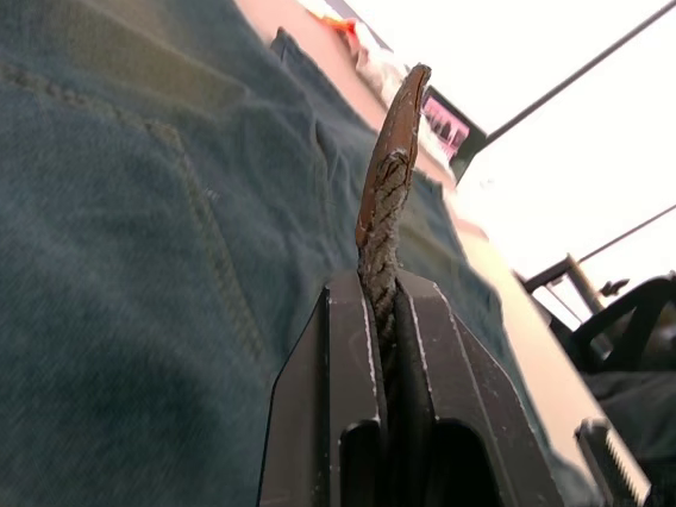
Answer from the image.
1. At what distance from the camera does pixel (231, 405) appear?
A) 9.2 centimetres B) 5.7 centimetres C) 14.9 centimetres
C)
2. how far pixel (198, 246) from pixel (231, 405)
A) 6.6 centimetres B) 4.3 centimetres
A)
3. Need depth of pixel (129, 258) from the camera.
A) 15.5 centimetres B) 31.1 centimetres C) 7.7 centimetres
A)
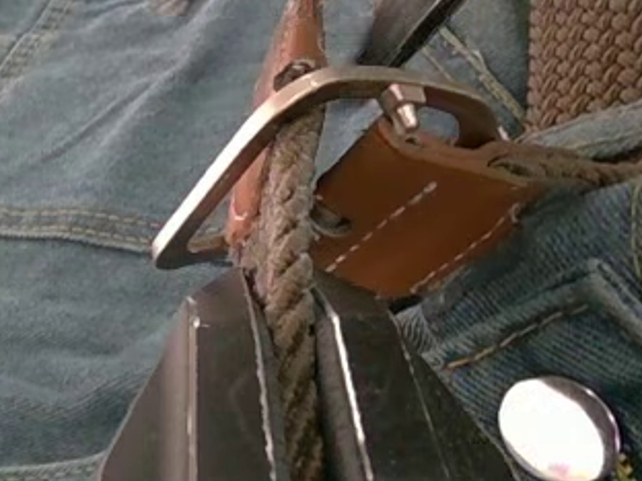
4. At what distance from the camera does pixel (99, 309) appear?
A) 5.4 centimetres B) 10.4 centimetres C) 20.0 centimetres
C)
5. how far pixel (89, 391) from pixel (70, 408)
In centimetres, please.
0.6 centimetres
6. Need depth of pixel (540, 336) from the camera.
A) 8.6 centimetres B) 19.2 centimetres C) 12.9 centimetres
C)
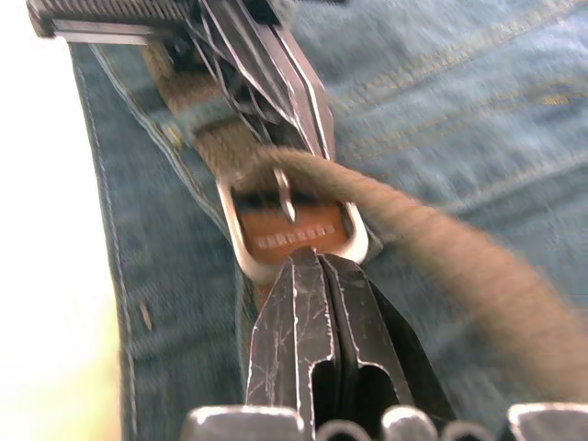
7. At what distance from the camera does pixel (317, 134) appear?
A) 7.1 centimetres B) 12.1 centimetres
B)
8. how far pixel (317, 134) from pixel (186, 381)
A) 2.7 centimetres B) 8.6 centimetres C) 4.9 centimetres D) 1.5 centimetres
B)
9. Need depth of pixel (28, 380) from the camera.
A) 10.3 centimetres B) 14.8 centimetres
A)
